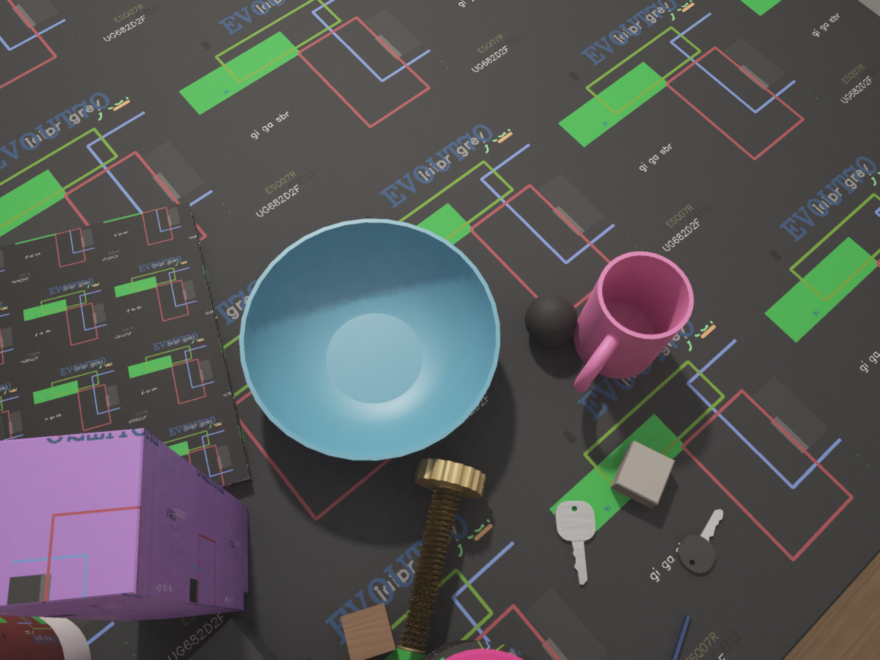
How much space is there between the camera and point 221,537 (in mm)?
448

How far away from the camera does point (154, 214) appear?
1.974 ft

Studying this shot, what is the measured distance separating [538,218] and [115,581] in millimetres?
433

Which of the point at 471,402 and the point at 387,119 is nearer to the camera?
the point at 471,402

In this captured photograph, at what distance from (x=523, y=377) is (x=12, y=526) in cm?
35.9

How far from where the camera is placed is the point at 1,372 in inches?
21.59

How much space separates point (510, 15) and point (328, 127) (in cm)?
21.2

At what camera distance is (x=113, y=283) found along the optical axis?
22.75 inches

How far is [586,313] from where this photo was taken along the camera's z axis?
0.54 m

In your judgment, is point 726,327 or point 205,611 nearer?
point 205,611

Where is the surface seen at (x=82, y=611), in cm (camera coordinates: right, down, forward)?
(-17.2, 13.5, 36.0)

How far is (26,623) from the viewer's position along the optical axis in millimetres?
434

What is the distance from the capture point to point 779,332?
0.59 metres

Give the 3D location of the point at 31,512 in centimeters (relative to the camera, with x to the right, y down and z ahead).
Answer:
(-17.0, 7.6, 31.1)

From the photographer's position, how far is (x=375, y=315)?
1.912ft

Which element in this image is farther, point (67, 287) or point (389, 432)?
point (67, 287)

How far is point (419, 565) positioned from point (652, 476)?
0.573 feet

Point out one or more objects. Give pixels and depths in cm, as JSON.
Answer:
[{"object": "block", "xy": [368, 632], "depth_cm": 47.4}, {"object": "bolt", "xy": [435, 539], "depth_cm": 49.6}]
